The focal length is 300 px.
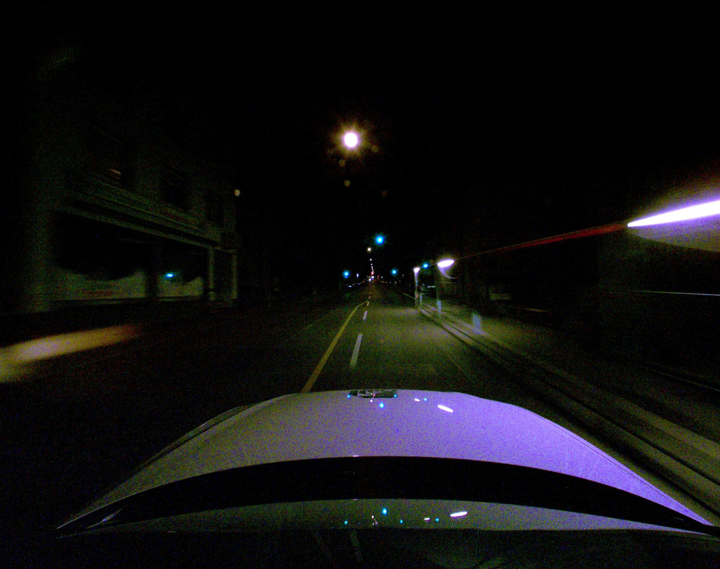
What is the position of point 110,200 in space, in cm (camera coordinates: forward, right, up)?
(926, -760, 255)

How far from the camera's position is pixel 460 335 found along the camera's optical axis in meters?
7.74

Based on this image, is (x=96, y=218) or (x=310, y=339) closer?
(x=310, y=339)

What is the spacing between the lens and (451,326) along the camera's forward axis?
29.9 feet

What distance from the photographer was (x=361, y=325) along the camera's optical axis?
9.82 metres

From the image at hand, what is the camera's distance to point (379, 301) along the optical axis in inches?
791

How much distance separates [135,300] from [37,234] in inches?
139

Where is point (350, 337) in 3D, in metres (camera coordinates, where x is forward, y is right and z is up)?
(7.80, -0.23, -1.37)

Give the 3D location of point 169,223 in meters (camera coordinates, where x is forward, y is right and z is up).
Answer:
(12.04, -7.60, 2.41)

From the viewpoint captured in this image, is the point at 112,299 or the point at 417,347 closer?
the point at 417,347

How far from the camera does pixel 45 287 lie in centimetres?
752

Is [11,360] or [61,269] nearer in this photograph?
[11,360]

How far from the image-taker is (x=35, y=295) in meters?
7.34

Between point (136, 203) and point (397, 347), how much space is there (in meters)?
9.96

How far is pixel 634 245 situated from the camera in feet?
52.3

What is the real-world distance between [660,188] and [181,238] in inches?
1211

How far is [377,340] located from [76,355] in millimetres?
6914

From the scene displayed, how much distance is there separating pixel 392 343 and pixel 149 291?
9.46 m

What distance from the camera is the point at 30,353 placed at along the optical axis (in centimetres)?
720

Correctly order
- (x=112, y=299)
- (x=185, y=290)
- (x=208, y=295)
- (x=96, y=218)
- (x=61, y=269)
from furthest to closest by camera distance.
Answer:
1. (x=208, y=295)
2. (x=185, y=290)
3. (x=112, y=299)
4. (x=96, y=218)
5. (x=61, y=269)

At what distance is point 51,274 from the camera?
25.2ft

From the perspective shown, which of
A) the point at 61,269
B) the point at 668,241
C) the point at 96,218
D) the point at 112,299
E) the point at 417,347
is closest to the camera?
the point at 417,347

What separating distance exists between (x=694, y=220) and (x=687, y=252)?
6.07 feet
